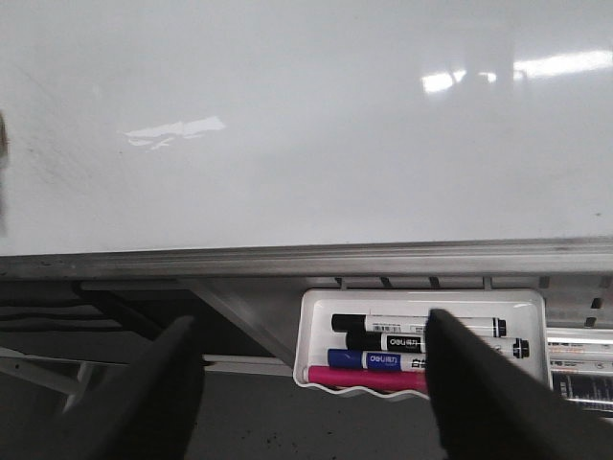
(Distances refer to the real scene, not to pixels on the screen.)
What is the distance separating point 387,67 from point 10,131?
0.264 metres

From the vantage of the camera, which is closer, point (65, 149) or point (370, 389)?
point (65, 149)

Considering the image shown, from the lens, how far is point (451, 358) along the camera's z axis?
0.095 meters

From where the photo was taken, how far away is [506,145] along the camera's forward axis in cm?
22.8

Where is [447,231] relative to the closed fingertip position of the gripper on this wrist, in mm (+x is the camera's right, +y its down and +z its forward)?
(72, -26, 133)

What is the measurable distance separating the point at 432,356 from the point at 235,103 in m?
0.198

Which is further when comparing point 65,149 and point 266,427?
point 266,427

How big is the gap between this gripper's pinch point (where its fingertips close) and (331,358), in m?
0.306

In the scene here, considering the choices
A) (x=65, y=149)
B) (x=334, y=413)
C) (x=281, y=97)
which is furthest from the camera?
(x=334, y=413)

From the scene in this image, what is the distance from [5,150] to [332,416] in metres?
0.930

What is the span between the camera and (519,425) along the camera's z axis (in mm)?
68

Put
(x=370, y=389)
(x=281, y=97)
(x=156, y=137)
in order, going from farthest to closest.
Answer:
(x=370, y=389) → (x=156, y=137) → (x=281, y=97)

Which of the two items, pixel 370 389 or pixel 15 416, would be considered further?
pixel 15 416

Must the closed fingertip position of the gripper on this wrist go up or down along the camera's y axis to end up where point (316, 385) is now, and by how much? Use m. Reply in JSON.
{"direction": "down", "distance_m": 0.108}

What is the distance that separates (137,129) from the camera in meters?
0.292

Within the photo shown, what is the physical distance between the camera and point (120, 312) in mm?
560

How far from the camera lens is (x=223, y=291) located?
46.9cm

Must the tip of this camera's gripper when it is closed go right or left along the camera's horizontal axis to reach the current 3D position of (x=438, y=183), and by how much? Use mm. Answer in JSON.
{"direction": "right", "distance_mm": 66}

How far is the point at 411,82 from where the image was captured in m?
0.232

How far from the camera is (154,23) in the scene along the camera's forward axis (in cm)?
26.5

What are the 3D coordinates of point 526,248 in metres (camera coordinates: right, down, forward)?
(0.109, 0.014, 0.239)

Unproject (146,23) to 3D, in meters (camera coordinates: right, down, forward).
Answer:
(-0.093, -0.111, 0.267)

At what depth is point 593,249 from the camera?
0.228 m

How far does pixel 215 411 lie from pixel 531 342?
98.9cm

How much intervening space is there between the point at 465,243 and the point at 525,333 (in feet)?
0.535

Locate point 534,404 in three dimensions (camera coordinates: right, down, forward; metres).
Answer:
(0.035, 0.028, 0.073)

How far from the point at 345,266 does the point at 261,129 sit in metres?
0.092
